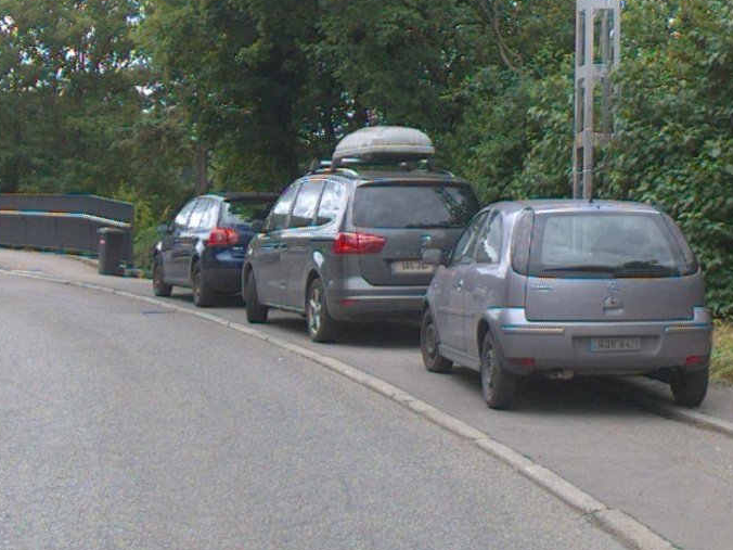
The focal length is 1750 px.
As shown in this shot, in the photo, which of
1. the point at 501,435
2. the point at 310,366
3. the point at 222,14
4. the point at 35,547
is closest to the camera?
the point at 35,547

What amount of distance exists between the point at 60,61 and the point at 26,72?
1.01 m

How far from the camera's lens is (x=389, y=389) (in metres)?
13.6

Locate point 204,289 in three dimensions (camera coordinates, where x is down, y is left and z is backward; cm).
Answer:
(18, 220, -2384)

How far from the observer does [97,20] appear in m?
51.0

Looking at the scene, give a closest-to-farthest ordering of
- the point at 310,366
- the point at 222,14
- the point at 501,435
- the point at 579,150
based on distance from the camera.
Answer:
the point at 501,435
the point at 310,366
the point at 579,150
the point at 222,14

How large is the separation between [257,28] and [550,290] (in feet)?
54.2

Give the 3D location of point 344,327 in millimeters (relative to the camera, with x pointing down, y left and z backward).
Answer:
(502, 223, -17879)

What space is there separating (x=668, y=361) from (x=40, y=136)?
3999cm

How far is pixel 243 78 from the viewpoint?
28578 millimetres

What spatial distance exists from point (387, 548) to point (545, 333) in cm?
457

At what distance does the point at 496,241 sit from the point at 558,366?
1.20 meters

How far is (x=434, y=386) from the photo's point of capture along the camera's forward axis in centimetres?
1363

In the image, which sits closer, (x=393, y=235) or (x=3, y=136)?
(x=393, y=235)

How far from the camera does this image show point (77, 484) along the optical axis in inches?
379

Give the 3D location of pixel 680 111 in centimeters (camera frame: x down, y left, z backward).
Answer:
(-145, -292, -1621)

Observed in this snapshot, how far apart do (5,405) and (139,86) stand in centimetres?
3829

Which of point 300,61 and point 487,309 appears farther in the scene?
point 300,61

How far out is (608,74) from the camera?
666 inches

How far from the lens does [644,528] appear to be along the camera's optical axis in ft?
25.9

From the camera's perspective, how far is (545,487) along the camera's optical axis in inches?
364

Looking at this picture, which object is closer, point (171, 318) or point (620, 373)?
point (620, 373)

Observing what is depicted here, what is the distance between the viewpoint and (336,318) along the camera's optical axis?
17.7 metres
